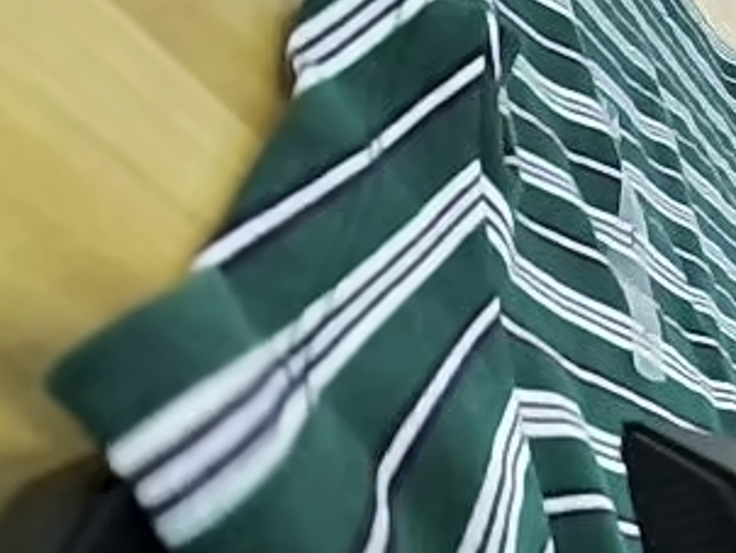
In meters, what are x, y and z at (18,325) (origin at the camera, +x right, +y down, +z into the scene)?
(-0.040, 0.006, 0.085)

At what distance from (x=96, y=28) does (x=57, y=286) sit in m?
0.04

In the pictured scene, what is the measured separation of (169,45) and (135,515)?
0.08 metres

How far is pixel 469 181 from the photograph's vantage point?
148mm

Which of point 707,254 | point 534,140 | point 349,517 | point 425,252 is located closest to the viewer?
point 349,517

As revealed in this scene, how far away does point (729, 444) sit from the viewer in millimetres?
82

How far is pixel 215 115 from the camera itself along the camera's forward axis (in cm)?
12.1

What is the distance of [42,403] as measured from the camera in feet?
0.27

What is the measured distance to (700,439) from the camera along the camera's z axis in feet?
0.28

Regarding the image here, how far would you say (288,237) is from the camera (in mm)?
115

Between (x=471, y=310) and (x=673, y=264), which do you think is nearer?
(x=471, y=310)

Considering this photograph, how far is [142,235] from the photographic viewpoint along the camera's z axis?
0.10 meters

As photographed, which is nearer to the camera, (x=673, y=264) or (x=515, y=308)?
(x=515, y=308)

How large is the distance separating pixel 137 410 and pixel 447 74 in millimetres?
101

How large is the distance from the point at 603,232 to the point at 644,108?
91 millimetres

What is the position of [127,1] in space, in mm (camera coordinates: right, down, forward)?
(-36, -40, 118)

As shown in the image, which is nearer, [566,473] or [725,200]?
[566,473]

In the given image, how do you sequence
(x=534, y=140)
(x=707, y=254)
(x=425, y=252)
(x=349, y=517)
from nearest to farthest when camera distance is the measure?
1. (x=349, y=517)
2. (x=425, y=252)
3. (x=534, y=140)
4. (x=707, y=254)

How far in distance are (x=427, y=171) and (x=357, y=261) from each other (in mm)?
30

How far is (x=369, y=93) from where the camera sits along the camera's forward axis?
0.14 metres

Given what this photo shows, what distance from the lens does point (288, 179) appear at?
0.394ft

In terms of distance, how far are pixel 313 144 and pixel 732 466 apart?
0.08 m

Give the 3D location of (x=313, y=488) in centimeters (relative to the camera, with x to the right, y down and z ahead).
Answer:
(-0.7, 2.6, 8.8)
